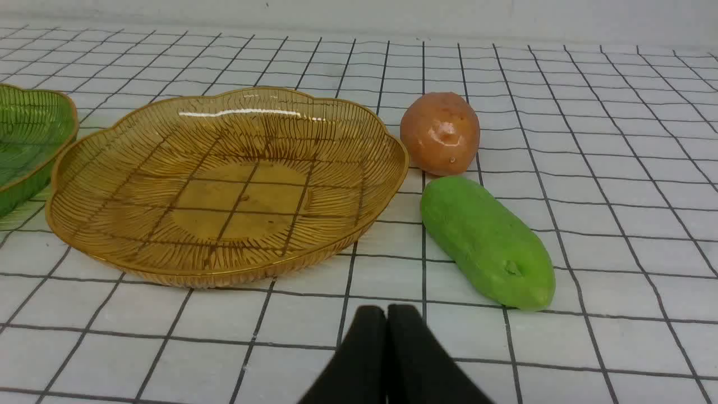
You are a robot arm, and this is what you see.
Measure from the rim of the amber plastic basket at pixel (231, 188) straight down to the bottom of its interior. 38 millimetres.
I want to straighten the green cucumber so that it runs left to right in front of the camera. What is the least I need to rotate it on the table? 67°.
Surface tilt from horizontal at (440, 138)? 56°.
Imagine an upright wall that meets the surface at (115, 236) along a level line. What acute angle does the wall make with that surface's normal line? 21°.
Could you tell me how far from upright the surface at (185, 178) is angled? 88°.
